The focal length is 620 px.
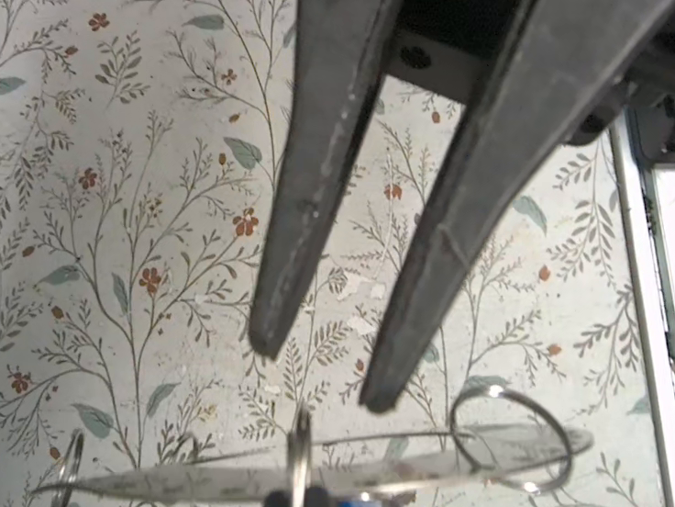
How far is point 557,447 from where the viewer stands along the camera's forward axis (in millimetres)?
387

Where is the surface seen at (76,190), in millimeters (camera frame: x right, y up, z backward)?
(-195, 44, -445)

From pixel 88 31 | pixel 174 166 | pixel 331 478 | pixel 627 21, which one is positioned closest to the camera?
pixel 627 21

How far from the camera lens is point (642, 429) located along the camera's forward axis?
38.9 cm

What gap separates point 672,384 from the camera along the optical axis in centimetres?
39.6

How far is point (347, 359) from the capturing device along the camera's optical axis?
408 millimetres

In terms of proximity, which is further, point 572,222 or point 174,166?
point 174,166

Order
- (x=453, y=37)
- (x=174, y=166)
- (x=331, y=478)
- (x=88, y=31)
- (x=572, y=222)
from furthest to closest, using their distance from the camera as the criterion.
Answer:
(x=88, y=31) > (x=174, y=166) > (x=572, y=222) > (x=331, y=478) > (x=453, y=37)

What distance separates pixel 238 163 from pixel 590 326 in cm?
25.1

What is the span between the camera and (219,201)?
43.6cm

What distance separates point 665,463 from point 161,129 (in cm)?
38.0

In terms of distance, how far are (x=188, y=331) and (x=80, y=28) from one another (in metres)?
0.252

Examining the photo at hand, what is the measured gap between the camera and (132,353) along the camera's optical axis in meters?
0.417

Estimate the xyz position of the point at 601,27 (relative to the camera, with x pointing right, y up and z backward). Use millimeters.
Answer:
(38, 31, -90)

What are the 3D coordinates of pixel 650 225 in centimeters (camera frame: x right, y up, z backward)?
(20.2, 2.0, -41.9)

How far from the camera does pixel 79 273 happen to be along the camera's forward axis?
1.417ft

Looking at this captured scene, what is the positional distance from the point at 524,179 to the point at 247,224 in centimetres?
35.1

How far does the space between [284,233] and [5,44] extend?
0.492 metres

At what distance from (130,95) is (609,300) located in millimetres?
361

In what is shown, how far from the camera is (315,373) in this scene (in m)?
0.407

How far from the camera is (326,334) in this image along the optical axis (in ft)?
1.350
